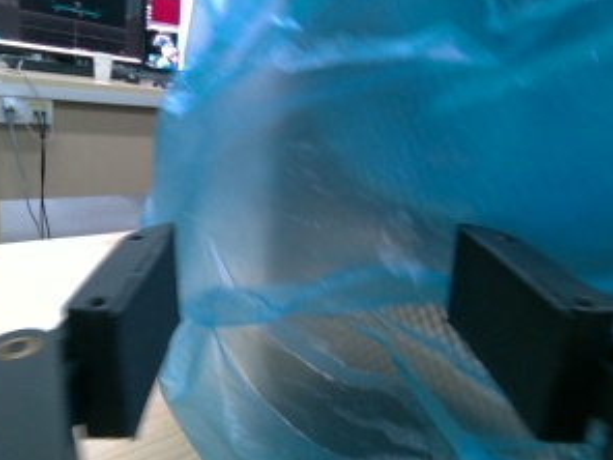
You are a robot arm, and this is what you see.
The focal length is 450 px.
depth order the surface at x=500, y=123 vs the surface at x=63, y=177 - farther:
the surface at x=63, y=177
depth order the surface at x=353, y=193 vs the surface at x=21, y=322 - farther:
the surface at x=21, y=322
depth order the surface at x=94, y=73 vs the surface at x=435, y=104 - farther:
the surface at x=94, y=73
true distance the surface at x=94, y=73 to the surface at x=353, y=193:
73.9 in
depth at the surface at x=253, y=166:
5.7 in
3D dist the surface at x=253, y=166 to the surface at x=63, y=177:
64.5 in
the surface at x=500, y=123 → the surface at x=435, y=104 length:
0.6 in
